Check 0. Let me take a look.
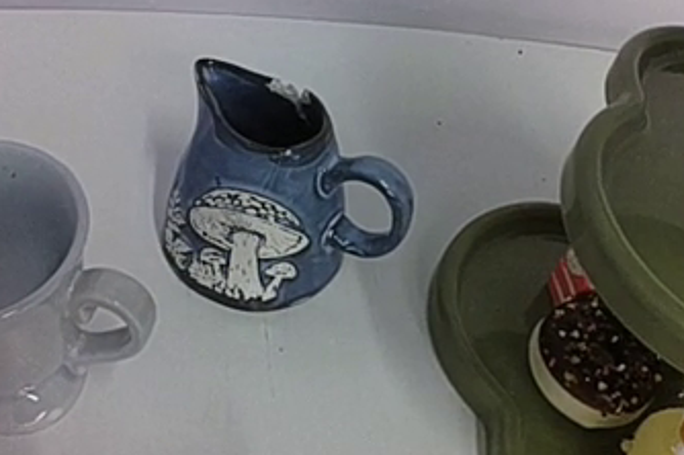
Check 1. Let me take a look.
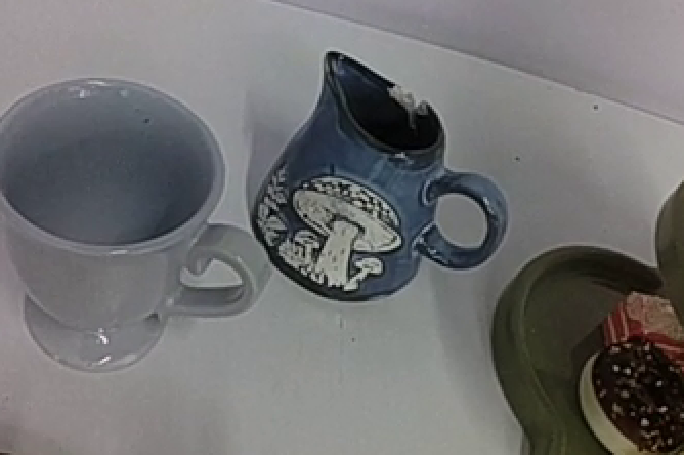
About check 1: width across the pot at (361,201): 4.4 inches
